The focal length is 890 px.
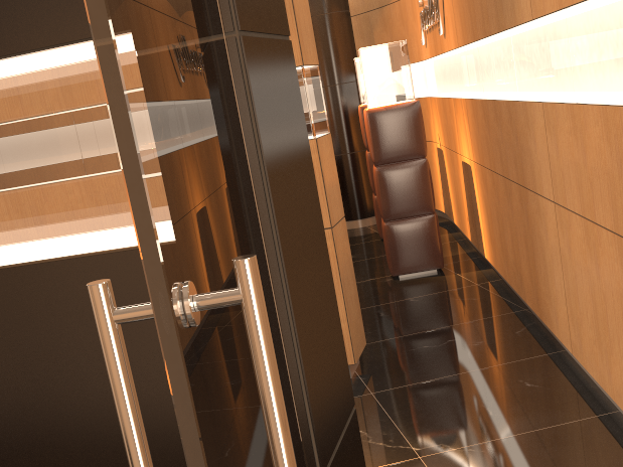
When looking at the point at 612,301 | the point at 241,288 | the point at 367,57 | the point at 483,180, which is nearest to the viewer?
the point at 241,288

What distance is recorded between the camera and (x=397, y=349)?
18.9ft

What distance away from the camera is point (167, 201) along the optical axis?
2.93 feet

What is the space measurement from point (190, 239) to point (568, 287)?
3922 millimetres

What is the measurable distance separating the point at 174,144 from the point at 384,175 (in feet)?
22.2

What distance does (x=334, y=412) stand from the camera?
6.36ft

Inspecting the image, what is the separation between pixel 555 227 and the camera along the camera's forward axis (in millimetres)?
4708

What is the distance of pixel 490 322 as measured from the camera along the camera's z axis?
6.01 metres

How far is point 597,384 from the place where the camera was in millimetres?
4530

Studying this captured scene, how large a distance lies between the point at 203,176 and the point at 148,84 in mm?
249

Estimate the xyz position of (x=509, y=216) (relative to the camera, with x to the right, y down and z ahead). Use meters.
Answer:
(1.34, -0.11, 6.07)

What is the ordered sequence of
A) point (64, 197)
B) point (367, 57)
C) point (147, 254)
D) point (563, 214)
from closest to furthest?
point (147, 254)
point (64, 197)
point (563, 214)
point (367, 57)

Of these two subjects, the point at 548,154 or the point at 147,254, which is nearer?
the point at 147,254

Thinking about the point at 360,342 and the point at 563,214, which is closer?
the point at 563,214

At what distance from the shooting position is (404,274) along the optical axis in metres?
7.83

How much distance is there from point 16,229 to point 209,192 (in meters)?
0.80

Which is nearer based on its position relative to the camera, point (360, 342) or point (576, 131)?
point (576, 131)

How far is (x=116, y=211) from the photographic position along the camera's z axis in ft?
5.78

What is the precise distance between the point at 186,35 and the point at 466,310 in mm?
5437

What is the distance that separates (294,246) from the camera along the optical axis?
1804 mm

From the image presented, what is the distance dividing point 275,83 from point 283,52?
13 cm

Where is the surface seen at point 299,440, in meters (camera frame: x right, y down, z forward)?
(-0.02, 0.40, 1.72)

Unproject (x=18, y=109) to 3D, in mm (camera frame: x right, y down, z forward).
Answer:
(-572, -242, 1765)
